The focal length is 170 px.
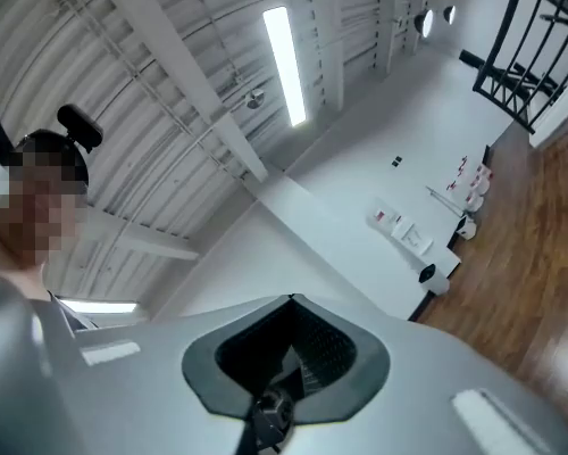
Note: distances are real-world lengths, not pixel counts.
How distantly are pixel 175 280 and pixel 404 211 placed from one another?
3568 millimetres

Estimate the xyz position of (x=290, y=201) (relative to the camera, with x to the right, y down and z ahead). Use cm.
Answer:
(7.9, -32.9, 218.8)

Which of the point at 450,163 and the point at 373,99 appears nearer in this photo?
the point at 450,163

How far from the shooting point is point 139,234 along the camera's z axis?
1.617 meters

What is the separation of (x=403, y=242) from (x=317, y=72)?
2610 mm

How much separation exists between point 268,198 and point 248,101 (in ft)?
4.149

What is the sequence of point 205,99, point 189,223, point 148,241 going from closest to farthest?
point 205,99 → point 148,241 → point 189,223

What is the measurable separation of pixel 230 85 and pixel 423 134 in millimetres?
2940

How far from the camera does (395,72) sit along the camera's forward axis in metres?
2.470

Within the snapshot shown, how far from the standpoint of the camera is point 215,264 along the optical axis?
2.492 metres

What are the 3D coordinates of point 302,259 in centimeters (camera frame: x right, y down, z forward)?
(23.9, 42.1, 219.9)

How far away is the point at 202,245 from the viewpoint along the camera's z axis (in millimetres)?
2531

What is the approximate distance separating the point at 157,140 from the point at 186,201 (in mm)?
909

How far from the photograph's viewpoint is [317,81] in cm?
205.6

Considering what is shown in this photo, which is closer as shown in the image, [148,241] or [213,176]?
[148,241]

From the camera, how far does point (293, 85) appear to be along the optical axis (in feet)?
4.140

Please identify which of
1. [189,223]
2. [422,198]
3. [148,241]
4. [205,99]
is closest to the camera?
[205,99]

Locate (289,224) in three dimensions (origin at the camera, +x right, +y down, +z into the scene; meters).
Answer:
(0.062, -0.035, 2.119)

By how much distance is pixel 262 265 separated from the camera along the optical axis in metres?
2.313

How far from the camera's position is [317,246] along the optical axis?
1.961 meters

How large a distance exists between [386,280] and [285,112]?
2549mm

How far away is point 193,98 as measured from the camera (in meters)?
1.036

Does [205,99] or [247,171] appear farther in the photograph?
[247,171]
